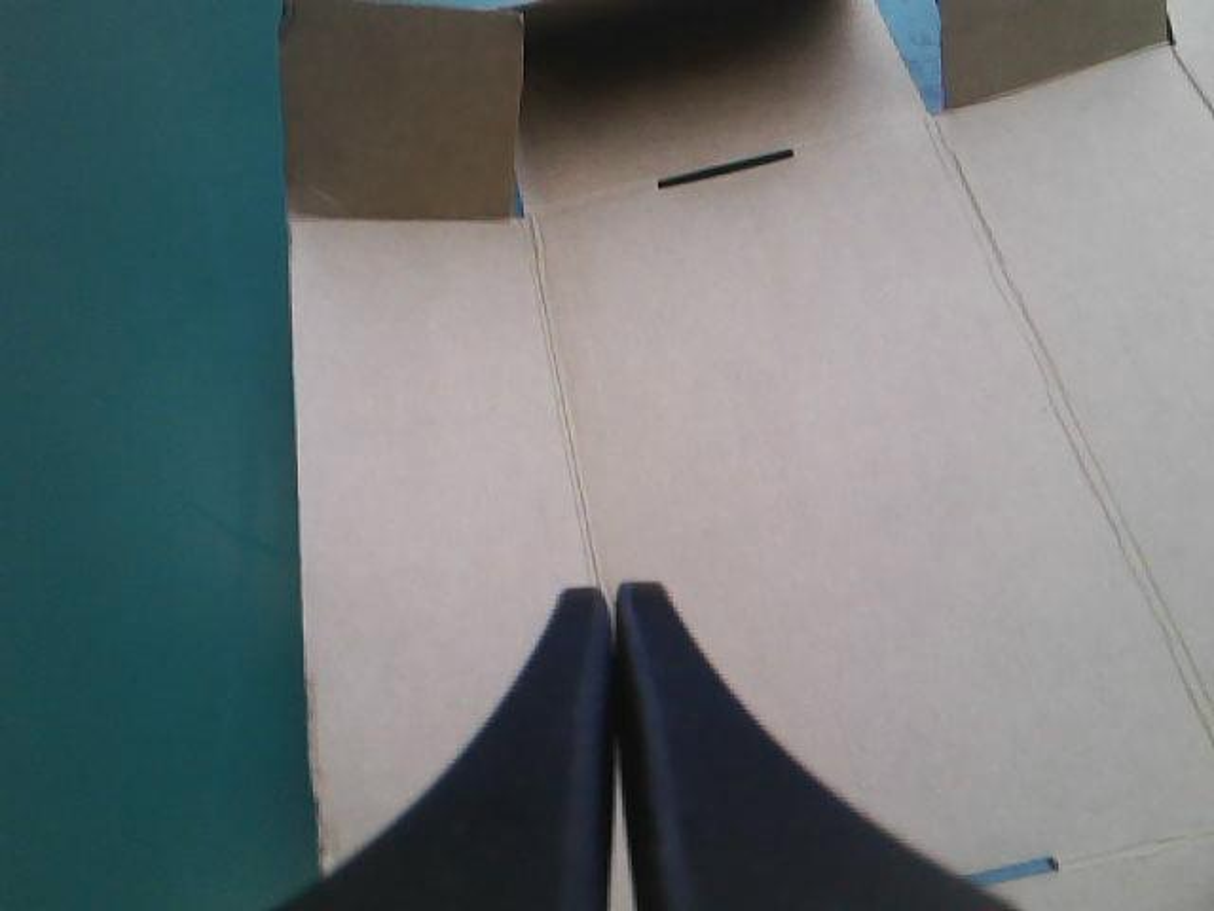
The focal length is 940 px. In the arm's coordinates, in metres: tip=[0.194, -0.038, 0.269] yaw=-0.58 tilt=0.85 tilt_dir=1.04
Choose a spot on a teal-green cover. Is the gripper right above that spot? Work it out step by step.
Teal-green cover: at (154, 712)
Spot straight below the gripper: (646, 806)
Error right in the image: about -0.164 m
Error up in the image: about 0.035 m
Image right, in the arm's axes = (cos(yaw), sin(yaw)) = (cos(-0.58), sin(-0.58)) = (0.836, -0.548)
Image up, in the arm's axes = (-sin(yaw), cos(yaw)) = (0.548, 0.836)
Move = error right * image right + error up * image up = -0.164 * (0.836, -0.548) + 0.035 * (0.548, 0.836) = (-0.118, 0.119) m
New position = tip + move = (0.194, -0.038) + (-0.118, 0.119) = (0.076, 0.081) m
Distance to move = sqrt((-0.118)^2 + 0.119^2) = 0.168 m
Lined up (within 0.02 m)? 0.168 >= 0.02, so no
